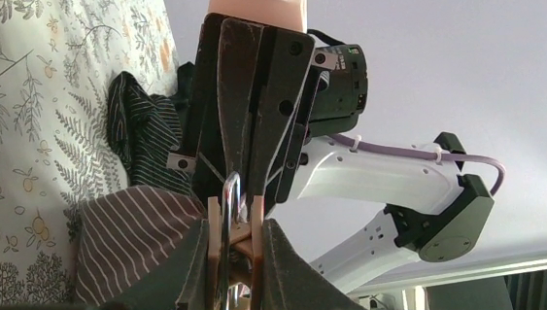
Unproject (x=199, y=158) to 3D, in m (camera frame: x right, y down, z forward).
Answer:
(-0.043, 0.002, 0.239)

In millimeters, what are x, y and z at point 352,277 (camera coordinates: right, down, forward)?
(101, 160, 548)

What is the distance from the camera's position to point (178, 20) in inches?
30.14

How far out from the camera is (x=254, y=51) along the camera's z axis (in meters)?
0.220

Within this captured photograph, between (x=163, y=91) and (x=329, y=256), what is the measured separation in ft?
1.073

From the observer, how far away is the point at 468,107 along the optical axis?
2.900 ft

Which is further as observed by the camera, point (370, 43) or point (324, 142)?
point (370, 43)

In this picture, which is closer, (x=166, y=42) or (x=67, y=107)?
(x=67, y=107)

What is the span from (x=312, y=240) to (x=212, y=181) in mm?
783

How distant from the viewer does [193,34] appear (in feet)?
2.552

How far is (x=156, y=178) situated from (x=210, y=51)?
0.709 ft

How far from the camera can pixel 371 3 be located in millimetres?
797

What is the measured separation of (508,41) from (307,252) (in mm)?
603

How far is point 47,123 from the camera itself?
0.261m

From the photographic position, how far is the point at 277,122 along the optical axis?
0.214 m

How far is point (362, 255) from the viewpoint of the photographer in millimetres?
537

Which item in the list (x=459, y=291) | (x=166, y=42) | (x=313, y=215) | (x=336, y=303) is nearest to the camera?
(x=336, y=303)

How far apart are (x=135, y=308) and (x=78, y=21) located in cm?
33.4

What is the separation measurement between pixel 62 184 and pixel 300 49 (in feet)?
0.578

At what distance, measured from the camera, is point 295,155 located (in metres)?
0.257

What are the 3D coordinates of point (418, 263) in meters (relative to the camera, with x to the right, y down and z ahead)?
(0.343, 0.261, 1.013)

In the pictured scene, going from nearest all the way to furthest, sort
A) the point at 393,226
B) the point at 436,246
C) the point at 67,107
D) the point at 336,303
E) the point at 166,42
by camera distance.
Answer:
the point at 336,303, the point at 67,107, the point at 436,246, the point at 393,226, the point at 166,42

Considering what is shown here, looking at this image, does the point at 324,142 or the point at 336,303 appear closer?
the point at 336,303
